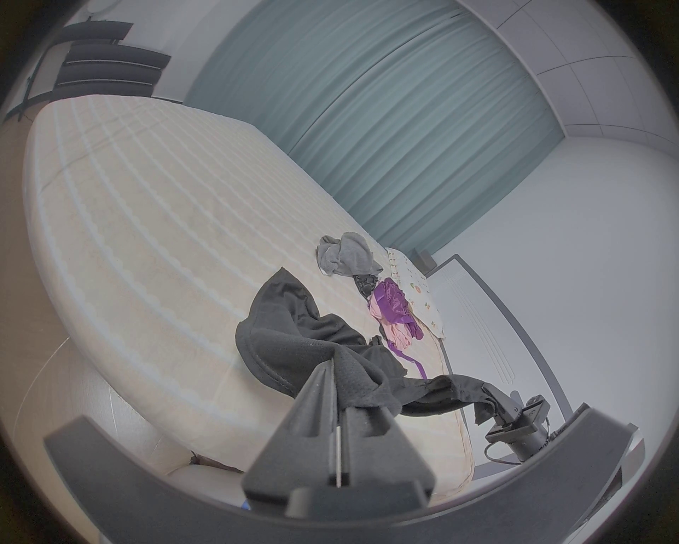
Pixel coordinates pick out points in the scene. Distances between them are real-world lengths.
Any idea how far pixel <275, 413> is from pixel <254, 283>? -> 23.7 centimetres
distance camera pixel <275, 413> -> 22.0 centimetres
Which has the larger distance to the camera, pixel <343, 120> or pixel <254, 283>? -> pixel <343, 120>
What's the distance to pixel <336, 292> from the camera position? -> 54.7 centimetres
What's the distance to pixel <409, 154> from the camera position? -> 135.2 centimetres
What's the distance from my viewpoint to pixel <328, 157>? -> 146.4 centimetres
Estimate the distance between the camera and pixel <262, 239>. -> 44.3 centimetres
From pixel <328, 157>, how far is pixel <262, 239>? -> 138.4 centimetres
